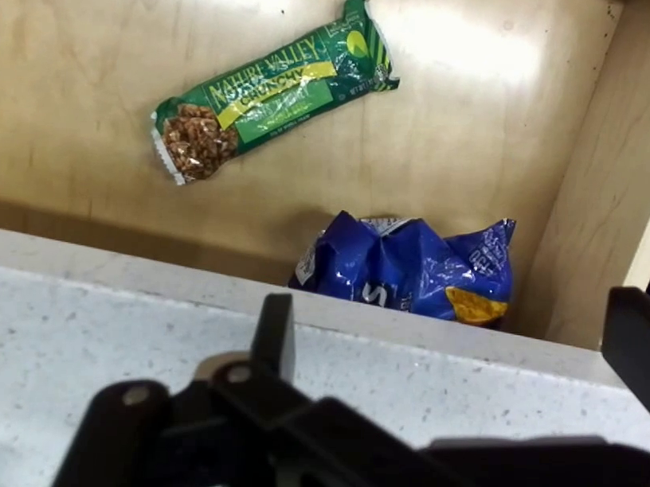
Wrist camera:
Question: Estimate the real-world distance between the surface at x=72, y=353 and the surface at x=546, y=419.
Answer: 174 millimetres

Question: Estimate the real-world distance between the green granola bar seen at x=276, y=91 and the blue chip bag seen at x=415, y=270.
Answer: 121 millimetres

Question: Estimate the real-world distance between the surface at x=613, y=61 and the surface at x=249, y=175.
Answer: 219 millimetres

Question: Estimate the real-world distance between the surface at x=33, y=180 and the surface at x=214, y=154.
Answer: 106 millimetres

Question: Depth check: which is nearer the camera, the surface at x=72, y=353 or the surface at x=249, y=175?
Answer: The surface at x=72, y=353

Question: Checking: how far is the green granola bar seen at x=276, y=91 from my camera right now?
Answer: 313 millimetres

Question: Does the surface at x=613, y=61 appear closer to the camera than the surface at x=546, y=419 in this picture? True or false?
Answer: False

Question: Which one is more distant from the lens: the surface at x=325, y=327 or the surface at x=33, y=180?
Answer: The surface at x=33, y=180

